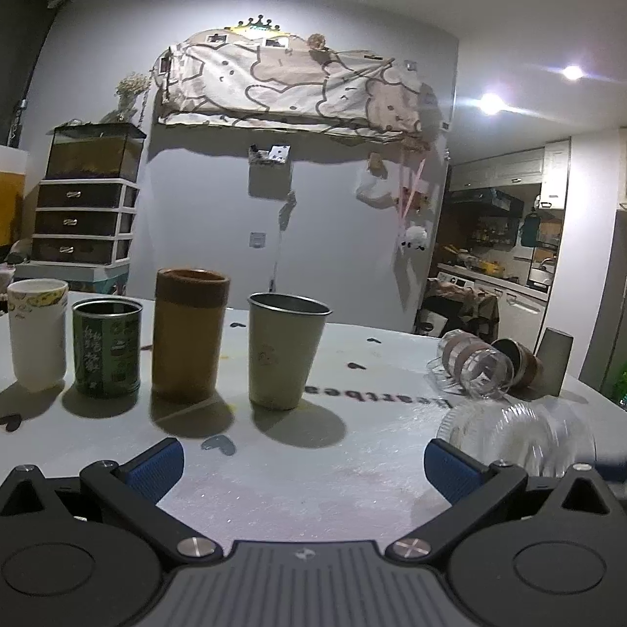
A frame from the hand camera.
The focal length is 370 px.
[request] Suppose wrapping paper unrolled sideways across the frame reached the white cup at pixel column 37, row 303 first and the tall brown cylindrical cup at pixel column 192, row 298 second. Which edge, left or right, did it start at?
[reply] left
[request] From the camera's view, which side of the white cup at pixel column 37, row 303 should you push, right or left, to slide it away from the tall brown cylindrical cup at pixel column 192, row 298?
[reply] right
